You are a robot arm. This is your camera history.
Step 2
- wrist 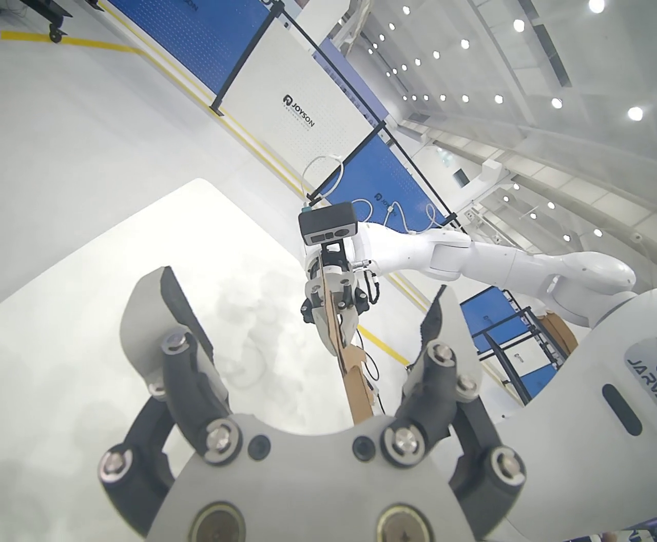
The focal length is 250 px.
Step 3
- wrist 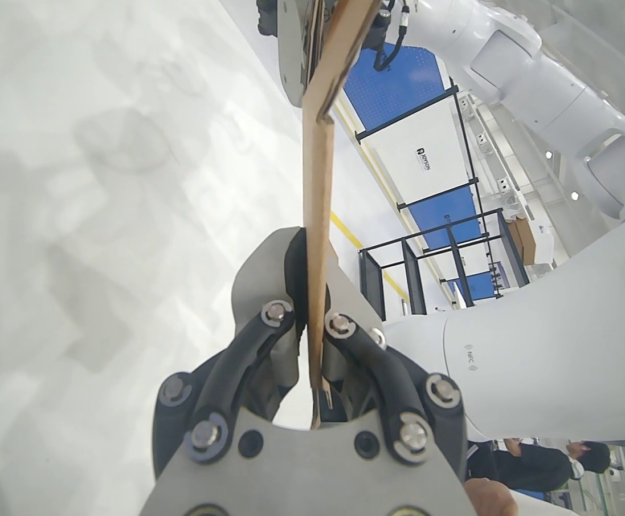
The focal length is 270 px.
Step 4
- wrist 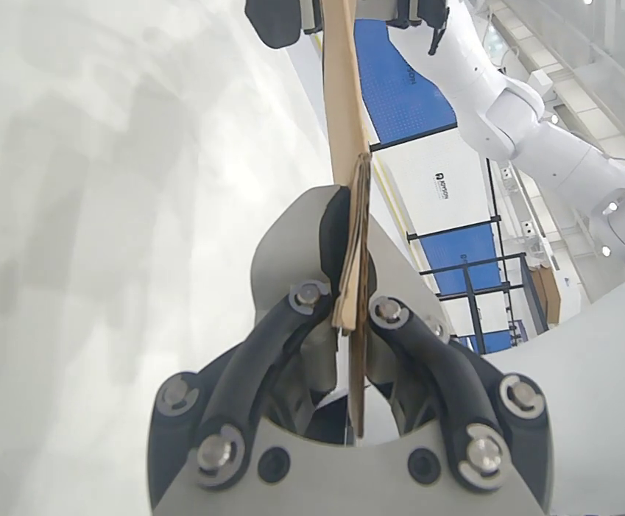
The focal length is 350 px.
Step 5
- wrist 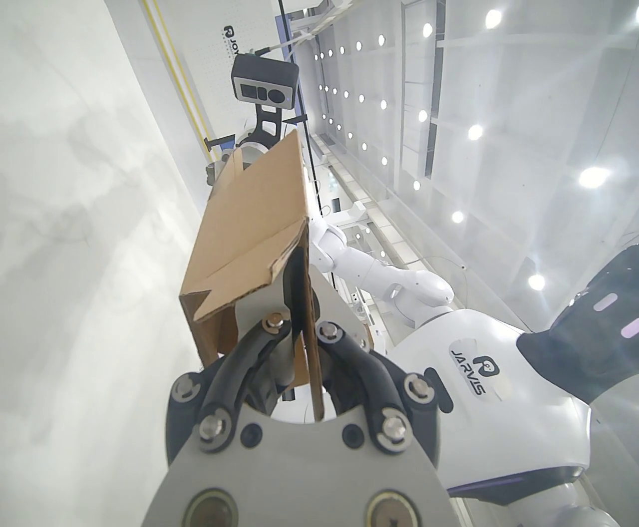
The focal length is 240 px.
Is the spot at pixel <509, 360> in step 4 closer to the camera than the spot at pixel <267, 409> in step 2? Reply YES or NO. NO
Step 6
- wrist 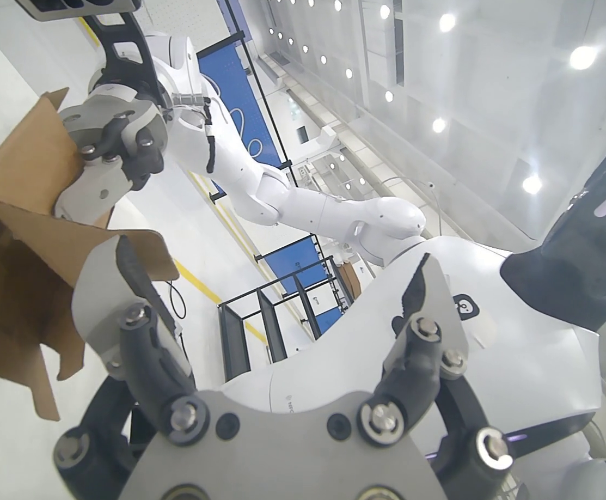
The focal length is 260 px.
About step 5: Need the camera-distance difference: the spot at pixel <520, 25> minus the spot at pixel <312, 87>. about -3.92 meters
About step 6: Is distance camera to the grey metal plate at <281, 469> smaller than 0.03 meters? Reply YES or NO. NO
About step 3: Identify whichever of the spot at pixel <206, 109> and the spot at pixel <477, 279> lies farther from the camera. the spot at pixel <477, 279>
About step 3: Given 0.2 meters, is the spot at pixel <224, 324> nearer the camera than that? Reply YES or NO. NO
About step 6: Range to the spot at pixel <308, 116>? about 6.10 meters
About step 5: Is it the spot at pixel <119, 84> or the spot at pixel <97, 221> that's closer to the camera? the spot at pixel <97, 221>
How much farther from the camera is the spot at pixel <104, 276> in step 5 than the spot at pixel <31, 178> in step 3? 0.11 meters
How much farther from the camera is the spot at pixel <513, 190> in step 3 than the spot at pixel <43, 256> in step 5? 4.15 meters
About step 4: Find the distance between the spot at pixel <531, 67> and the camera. about 5.20 meters
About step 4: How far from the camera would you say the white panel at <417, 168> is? about 3.57 meters
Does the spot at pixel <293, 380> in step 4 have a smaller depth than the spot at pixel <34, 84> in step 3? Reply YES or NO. YES
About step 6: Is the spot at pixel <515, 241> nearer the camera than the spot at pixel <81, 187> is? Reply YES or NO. NO
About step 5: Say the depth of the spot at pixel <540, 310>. about 3.38 meters
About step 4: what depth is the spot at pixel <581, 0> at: about 4.25 meters
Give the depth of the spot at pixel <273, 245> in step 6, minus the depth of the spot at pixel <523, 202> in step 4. -0.87 meters
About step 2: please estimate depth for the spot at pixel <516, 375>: about 1.63 meters
